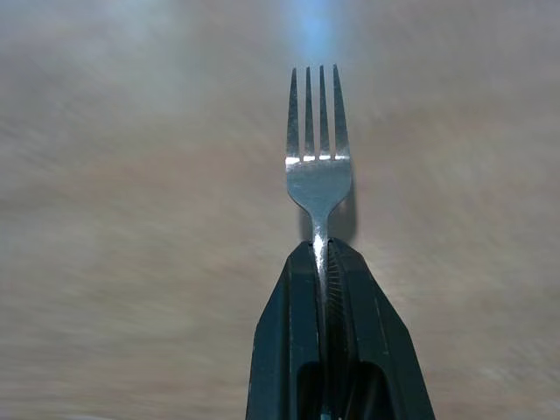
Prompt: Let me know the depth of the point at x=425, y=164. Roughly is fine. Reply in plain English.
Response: The scene depth at the point at x=425, y=164 is 0.14 m.

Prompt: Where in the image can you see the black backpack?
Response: I'd need a view that shows the black backpack, and this one doesn't.

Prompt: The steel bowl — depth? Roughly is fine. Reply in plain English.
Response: I'd need a view that shows the steel bowl, and this one doesn't.

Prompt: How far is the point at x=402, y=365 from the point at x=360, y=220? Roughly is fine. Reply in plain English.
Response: The straight-line distance between the point at x=402, y=365 and the point at x=360, y=220 is 0.08 m.

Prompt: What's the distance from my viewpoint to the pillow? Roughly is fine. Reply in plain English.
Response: This photo doesn't show any pillow.

